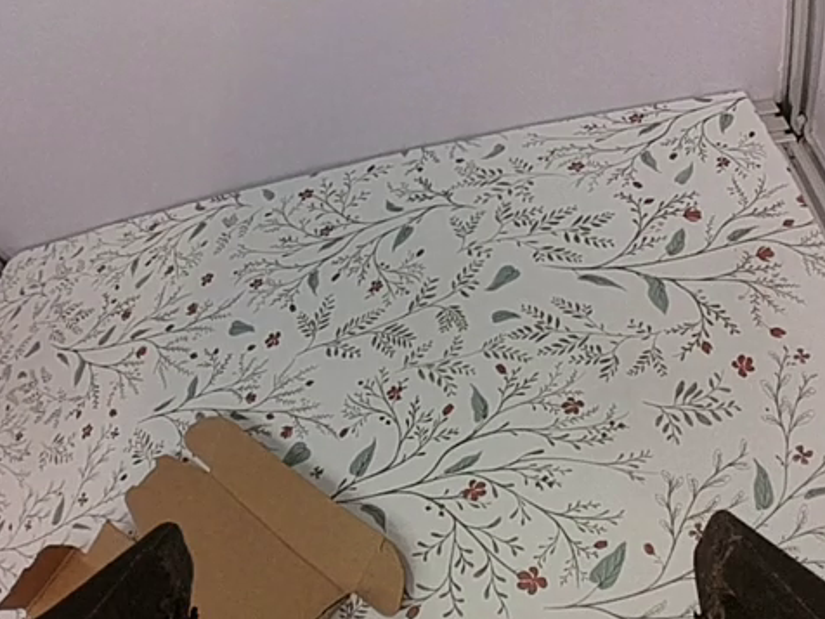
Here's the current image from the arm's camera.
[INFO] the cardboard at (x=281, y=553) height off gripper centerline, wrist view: 27.2 cm down
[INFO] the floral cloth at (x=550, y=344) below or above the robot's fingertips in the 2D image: above
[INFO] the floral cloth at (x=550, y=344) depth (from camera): 44.1 cm
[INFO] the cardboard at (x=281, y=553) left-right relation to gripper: left
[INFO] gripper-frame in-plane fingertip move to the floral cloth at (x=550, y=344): 8.7 cm right / 15.9 cm down
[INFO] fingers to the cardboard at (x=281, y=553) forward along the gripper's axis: 19.6 cm
